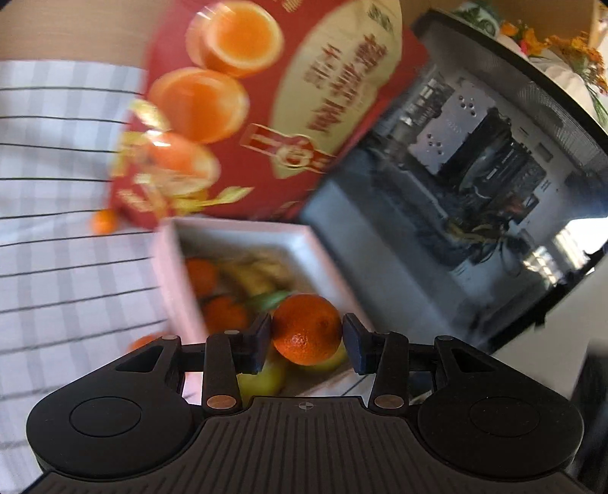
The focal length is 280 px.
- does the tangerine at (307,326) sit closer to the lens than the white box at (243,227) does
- Yes
